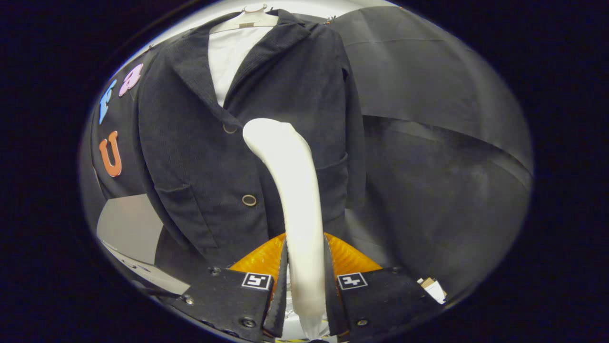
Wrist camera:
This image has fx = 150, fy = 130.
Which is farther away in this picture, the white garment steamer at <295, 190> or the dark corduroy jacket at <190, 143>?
That's the dark corduroy jacket.

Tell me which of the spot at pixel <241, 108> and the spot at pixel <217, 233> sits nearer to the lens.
The closer one is the spot at pixel <241, 108>.

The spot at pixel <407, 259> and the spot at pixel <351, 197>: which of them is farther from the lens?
My answer is the spot at pixel <407, 259>.

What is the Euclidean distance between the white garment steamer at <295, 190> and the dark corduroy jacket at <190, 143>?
I'd say 16.3 cm.

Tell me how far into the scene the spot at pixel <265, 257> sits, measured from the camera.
It's 9.3 cm away.

